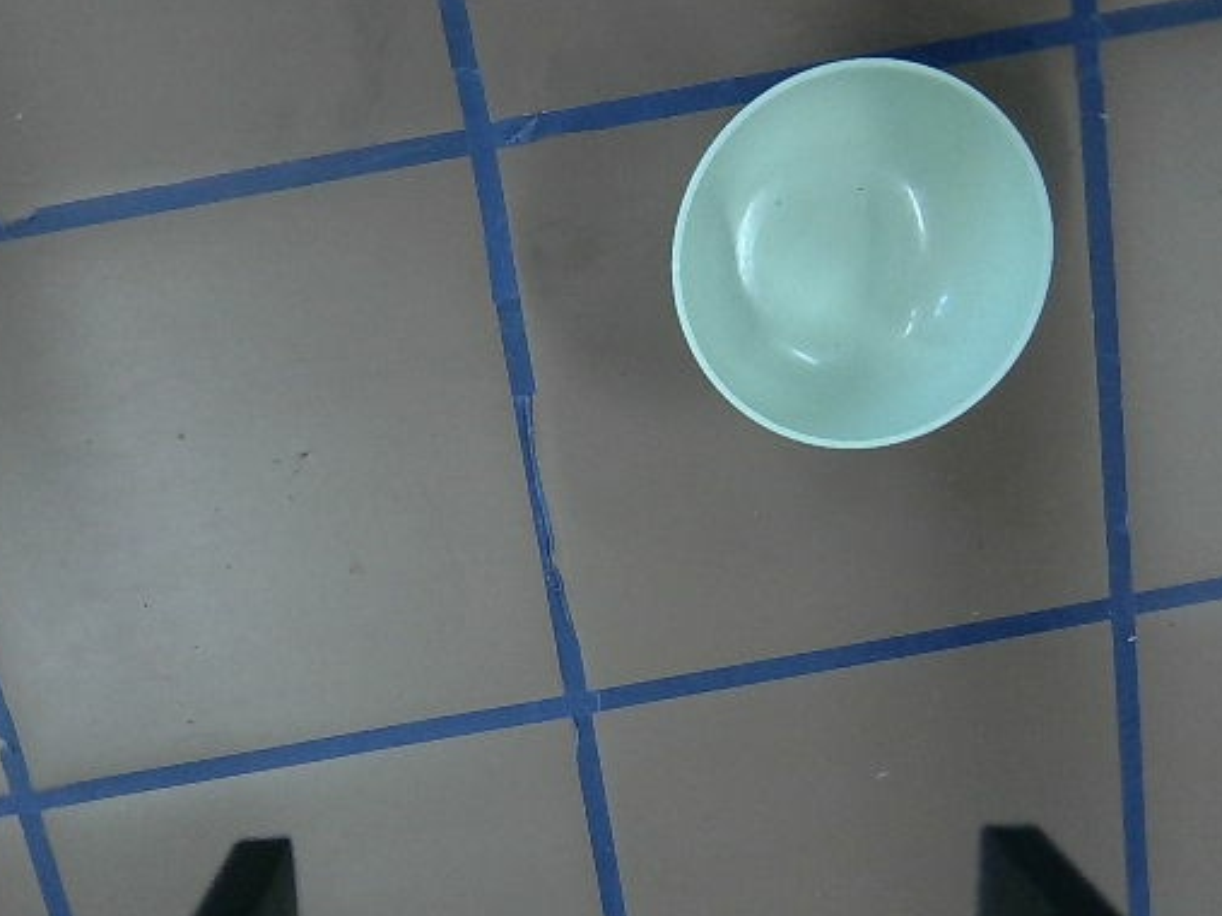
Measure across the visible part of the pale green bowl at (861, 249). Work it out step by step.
Physical size ≈ 13.5 cm
Edge pixels: (862, 61), (862, 447)
Size in the image = 447 − 61 = 386 px
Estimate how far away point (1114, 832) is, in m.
0.512
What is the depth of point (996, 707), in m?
0.496
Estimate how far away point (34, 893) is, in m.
0.503
